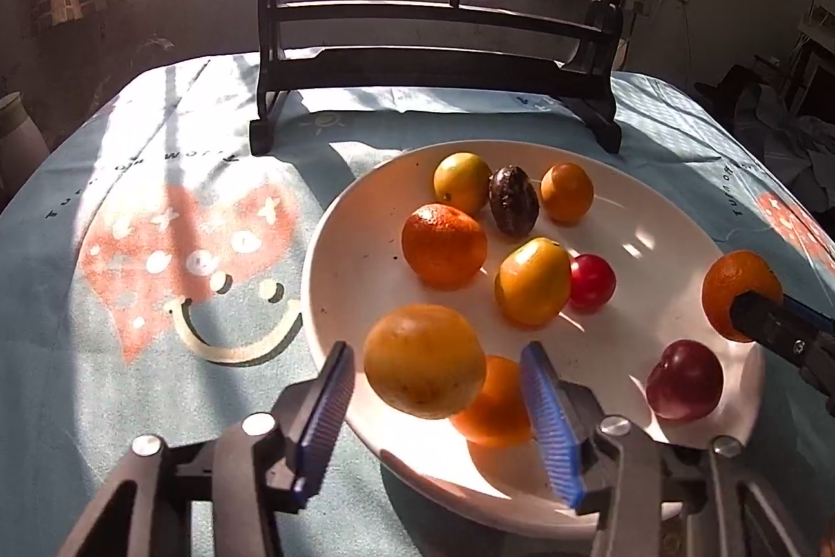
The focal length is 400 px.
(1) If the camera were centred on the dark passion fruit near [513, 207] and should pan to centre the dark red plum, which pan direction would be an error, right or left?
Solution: left
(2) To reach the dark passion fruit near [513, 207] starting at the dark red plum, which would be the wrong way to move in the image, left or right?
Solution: right
